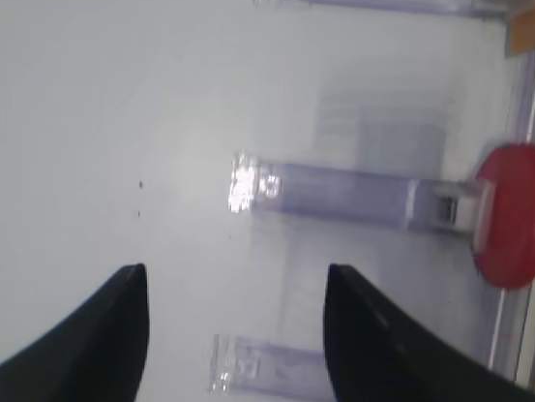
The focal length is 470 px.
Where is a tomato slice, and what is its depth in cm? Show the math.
Position in the image: (506, 213)
Edges: (507, 146), (507, 287)
Span in the image = 287 - 146 = 141 px
Physical span: about 7.4 cm
Distance from the camera = focal length * physical span / span in the image = 470 * 7.4 / 141 = 24.7 cm
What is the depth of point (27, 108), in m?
0.340
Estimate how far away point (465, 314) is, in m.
0.309
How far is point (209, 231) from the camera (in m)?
0.328
